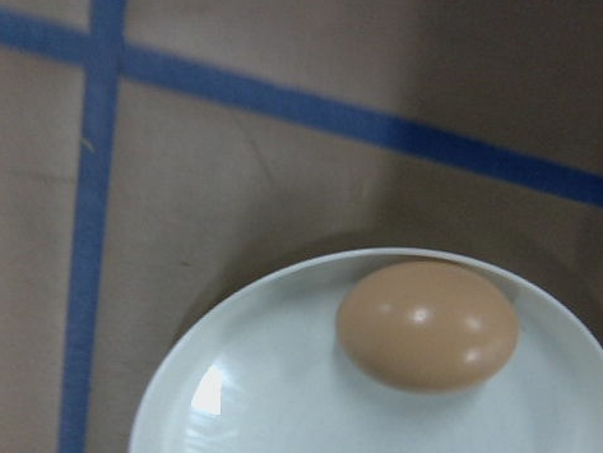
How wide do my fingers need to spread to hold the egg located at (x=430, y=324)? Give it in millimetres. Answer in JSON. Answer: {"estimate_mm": 56}
